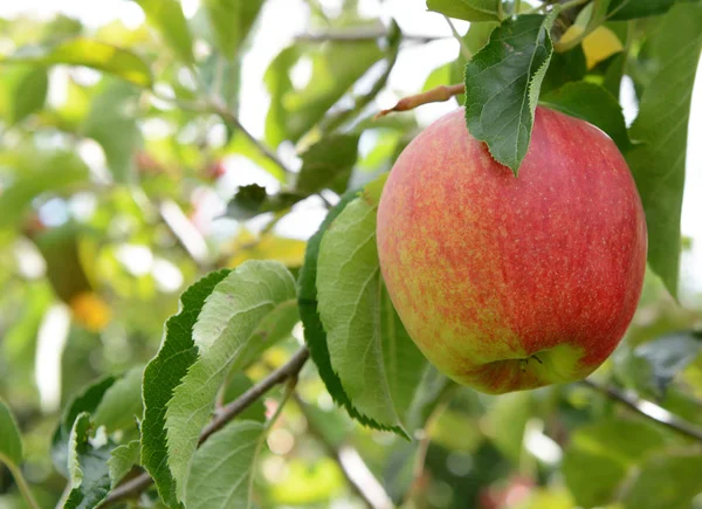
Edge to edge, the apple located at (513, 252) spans 3 inches.
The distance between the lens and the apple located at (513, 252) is 13 inches.
